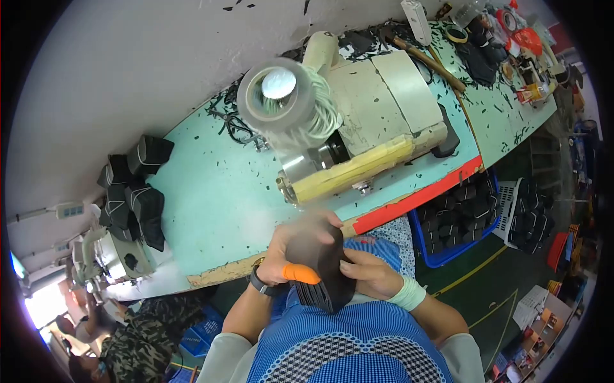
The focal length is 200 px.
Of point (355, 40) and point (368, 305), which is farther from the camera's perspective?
point (355, 40)

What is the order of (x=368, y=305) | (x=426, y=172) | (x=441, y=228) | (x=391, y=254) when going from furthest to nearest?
(x=441, y=228) → (x=426, y=172) → (x=391, y=254) → (x=368, y=305)

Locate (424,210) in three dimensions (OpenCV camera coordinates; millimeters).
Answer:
(656, 110, 964)

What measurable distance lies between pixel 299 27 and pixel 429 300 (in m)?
0.649

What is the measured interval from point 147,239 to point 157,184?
0.676 ft

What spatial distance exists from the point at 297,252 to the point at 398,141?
264 millimetres

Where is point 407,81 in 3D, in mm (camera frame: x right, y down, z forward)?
(197, -219, 311)

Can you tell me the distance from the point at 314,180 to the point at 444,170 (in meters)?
0.391

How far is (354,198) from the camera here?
491mm

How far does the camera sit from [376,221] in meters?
0.488

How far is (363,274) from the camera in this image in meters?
0.239

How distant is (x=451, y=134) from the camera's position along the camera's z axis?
0.388m

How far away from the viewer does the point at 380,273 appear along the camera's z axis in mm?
235

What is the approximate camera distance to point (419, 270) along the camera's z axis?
118.7cm

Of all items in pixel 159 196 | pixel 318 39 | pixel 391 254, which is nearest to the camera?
pixel 318 39

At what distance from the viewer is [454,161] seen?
45.1 centimetres

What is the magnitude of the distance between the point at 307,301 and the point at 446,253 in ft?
3.771

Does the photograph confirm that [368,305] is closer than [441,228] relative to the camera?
Yes

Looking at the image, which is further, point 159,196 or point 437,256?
point 437,256

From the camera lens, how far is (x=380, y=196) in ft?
1.588

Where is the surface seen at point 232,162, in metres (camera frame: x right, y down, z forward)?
(-0.212, -0.081, 0.522)

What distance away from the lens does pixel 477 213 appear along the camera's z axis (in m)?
0.815

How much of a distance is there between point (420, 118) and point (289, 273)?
0.348m
